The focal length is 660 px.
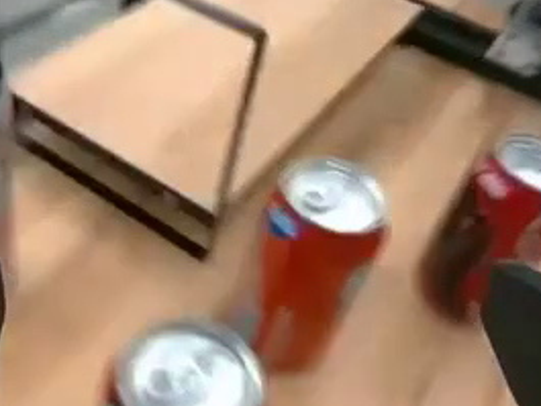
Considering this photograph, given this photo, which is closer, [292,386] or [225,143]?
[292,386]

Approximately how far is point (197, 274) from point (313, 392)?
0.11m

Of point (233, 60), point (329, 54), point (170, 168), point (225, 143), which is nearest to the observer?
point (170, 168)

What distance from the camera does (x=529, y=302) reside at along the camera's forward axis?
0.10 m

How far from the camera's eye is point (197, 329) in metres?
0.27

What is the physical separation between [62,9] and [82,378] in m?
2.06

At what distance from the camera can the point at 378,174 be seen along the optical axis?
0.56 m

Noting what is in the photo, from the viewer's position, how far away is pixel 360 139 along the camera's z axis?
589 mm

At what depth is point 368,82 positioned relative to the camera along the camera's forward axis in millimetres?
659

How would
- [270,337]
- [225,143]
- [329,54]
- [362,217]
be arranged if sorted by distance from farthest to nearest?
[329,54] → [225,143] → [270,337] → [362,217]

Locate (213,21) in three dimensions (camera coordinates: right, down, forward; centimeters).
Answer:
(-5.2, -16.4, 58.7)

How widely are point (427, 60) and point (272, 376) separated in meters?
0.43

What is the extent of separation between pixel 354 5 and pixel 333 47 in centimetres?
10.0

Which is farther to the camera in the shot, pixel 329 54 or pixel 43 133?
pixel 329 54

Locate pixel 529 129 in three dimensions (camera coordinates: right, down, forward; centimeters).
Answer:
(24.4, -7.1, 66.1)

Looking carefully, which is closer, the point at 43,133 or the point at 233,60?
the point at 43,133

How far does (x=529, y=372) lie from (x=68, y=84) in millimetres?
436

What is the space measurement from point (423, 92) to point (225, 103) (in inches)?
9.74

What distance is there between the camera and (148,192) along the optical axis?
478 millimetres

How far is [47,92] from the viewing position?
46.5 cm

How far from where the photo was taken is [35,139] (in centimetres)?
48.2

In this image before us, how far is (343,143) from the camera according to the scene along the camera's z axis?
579 mm

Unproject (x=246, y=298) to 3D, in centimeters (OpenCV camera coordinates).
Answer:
(-1.7, 6.2, 43.7)
